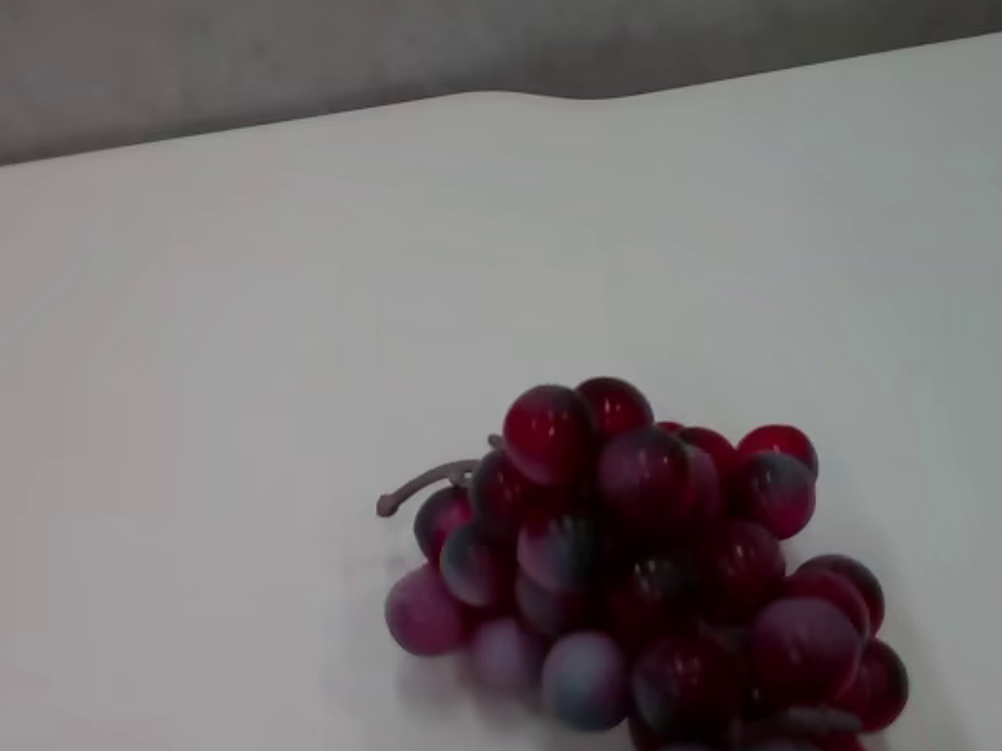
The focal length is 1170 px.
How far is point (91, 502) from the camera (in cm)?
32.1
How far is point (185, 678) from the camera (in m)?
0.276
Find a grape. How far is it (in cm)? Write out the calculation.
Location: (668, 621)
Edge pixels: (386, 599), (883, 599)
Apparent span = 883 - 386 = 497 px
Real span ≈ 10.6 cm
Depth = focal length × real span / apparent span = 1170 × 10.6 / 497 = 25.0 cm
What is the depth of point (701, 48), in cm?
47.9
